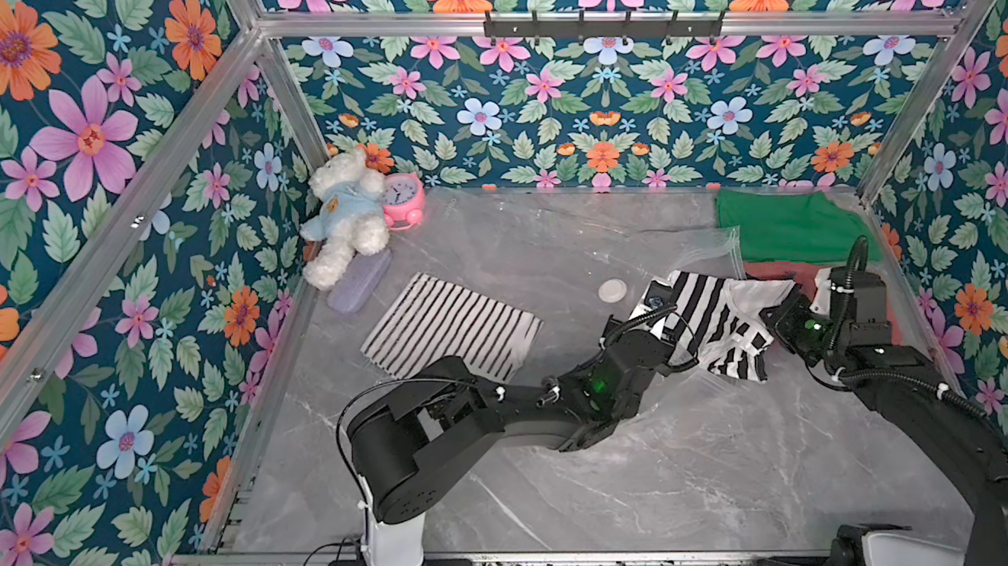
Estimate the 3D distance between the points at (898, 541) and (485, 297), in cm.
71.2
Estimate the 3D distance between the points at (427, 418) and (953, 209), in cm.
97.1
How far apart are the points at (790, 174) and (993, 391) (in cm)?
55.0
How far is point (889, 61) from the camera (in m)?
1.03
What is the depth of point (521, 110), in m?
1.11
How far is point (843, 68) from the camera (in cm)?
103.9
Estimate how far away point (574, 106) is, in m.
1.10
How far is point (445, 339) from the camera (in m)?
0.99
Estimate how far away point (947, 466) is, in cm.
51.7
